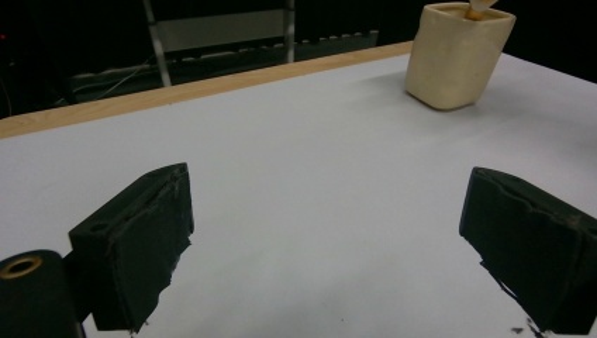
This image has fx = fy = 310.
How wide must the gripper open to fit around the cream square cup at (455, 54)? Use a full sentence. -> A gripper closing on the cream square cup at (455, 54) needs an opening of about 10 centimetres.
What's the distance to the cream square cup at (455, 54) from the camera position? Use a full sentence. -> Measured from the camera, the cream square cup at (455, 54) is 35 centimetres away.
